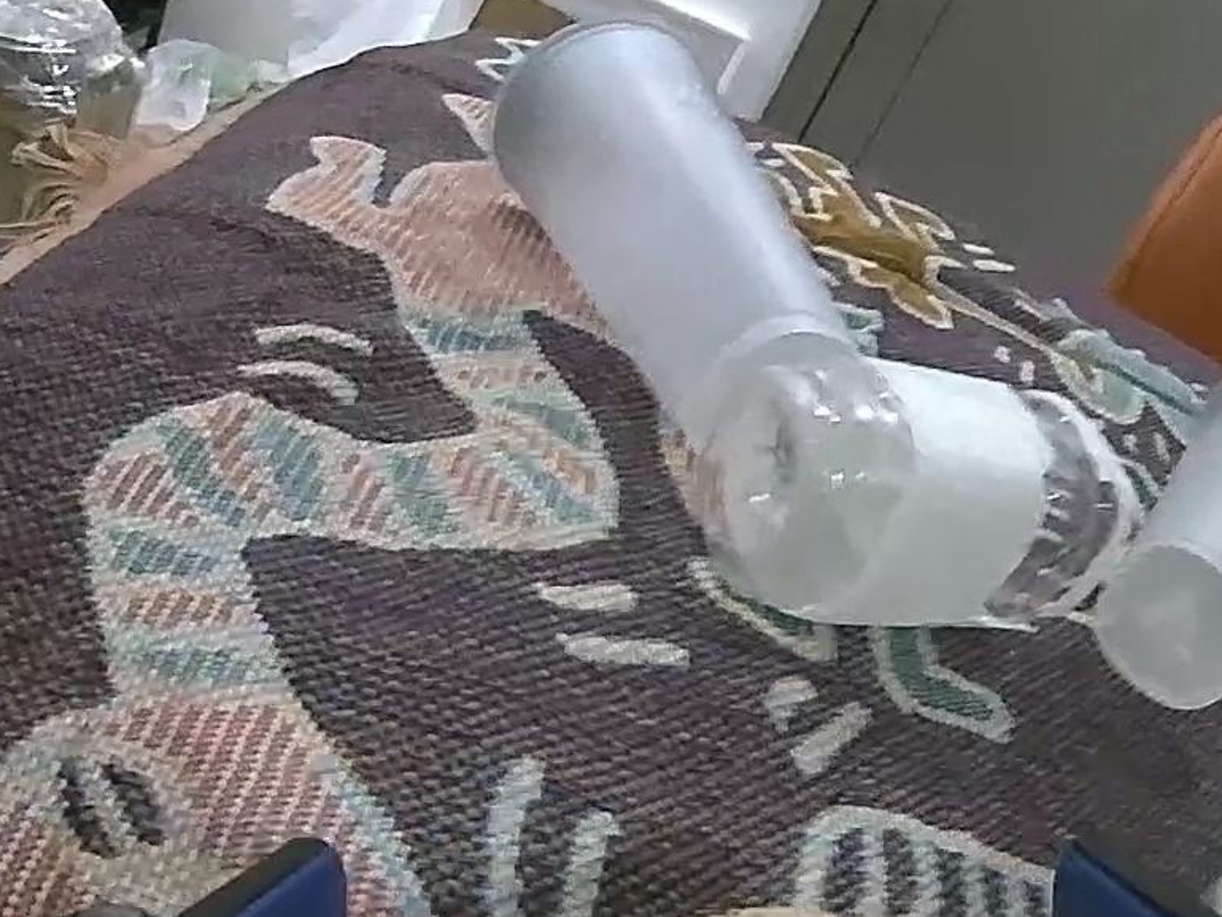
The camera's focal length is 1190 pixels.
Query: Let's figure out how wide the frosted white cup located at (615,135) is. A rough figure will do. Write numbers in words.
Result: Sixty-two millimetres
